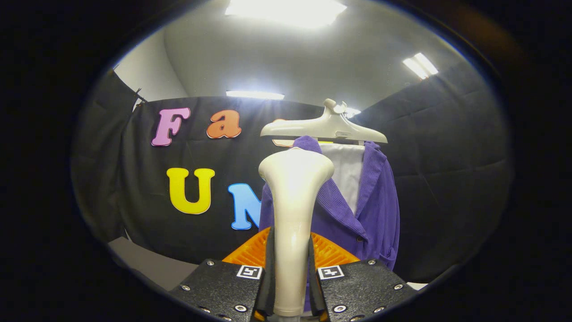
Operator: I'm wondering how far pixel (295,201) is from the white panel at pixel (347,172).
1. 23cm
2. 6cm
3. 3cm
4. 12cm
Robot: 1
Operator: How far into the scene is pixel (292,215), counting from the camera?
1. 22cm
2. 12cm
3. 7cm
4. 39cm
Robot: 2
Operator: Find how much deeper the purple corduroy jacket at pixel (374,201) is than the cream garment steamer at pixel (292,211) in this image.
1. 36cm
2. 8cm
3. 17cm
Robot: 3
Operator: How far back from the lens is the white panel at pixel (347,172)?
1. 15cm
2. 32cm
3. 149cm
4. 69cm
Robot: 2
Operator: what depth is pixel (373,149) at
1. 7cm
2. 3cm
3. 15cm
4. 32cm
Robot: 4
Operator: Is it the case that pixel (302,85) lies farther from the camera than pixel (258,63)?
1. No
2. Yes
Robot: 2
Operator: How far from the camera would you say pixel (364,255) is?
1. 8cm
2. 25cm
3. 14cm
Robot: 2
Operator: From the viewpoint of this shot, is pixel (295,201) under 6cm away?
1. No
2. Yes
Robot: 1
